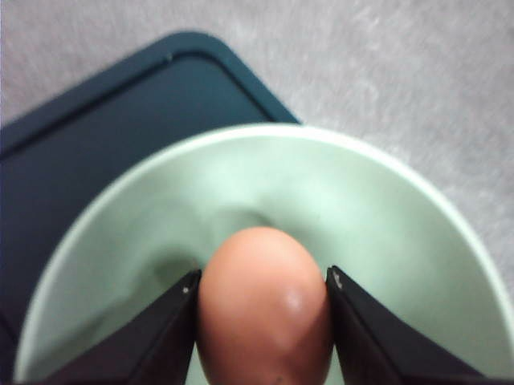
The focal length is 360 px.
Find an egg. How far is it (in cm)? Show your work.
Pixel: (265, 330)
Edges: (198, 305), (328, 305)
Apparent span = 328 - 198 = 130 px
Physical span: about 3.9 cm
Depth = focal length * physical span / apparent span = 360 * 3.9 / 130 = 10.8 cm
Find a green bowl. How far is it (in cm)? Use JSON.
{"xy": [365, 214], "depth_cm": 13.9}
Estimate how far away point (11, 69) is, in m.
0.19
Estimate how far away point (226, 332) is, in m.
0.10
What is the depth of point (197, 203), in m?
0.14
